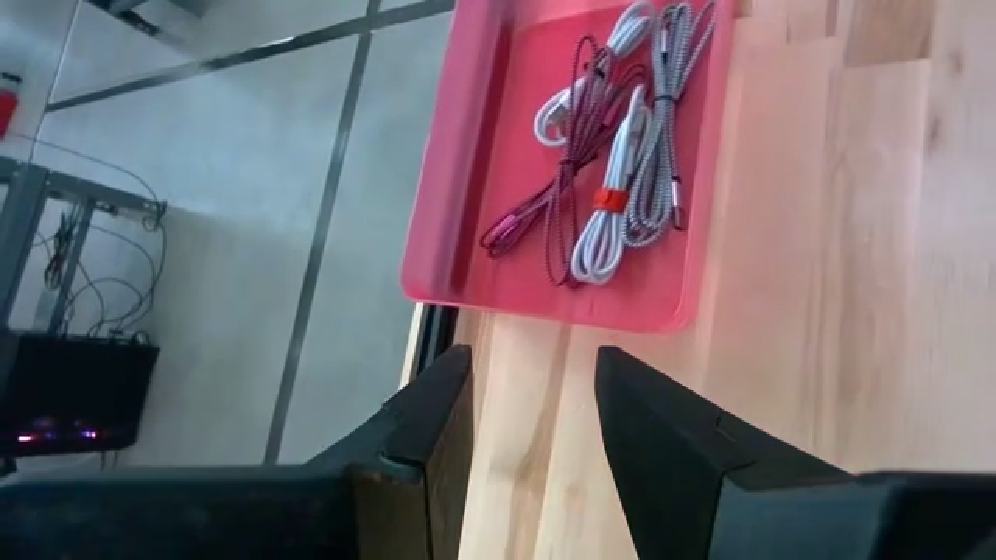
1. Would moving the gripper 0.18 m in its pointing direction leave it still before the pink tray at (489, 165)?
yes
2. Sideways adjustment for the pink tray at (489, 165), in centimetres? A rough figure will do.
2 cm to the left to line up with the pink tray at (489, 165).
